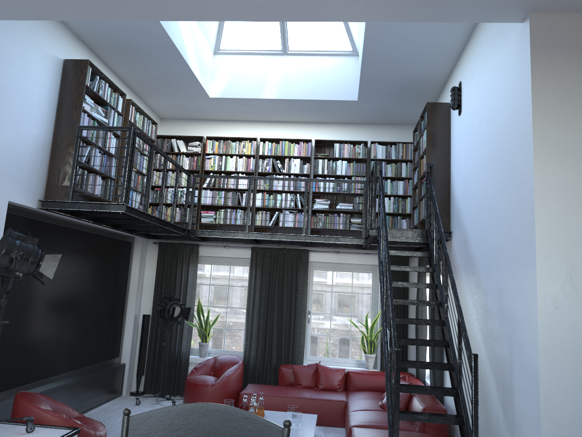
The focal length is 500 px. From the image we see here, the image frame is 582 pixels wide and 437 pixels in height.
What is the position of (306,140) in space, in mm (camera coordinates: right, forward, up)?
(255, 8224, 937)

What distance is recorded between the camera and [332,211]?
8048 mm

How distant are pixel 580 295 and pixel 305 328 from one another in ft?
16.6

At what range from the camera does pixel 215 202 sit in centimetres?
813

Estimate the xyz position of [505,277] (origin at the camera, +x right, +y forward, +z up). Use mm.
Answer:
(1689, 3965, -622)

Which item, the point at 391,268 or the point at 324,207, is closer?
the point at 391,268

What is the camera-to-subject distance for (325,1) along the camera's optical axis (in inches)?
145

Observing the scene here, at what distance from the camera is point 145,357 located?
25.9ft

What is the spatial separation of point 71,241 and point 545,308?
17.3 ft

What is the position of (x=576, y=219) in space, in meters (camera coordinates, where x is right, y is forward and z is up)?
(1.92, 3.39, -0.15)

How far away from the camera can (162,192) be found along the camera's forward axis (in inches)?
252

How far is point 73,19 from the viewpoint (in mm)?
4151

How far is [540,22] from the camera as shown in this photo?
366cm

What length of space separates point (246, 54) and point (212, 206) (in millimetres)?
2441

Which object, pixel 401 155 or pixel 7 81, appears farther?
pixel 401 155

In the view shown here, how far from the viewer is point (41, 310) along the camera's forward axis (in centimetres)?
564

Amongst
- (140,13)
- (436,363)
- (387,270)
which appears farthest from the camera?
(387,270)

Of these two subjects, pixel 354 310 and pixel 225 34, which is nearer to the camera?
pixel 225 34

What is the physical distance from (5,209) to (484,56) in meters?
4.80

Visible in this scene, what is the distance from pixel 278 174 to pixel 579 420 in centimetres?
570

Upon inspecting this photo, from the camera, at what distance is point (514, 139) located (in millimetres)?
3883

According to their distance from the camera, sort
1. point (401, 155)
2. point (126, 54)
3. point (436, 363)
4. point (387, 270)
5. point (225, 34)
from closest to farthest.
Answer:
point (436, 363) → point (387, 270) → point (126, 54) → point (225, 34) → point (401, 155)

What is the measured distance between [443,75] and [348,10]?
3041mm
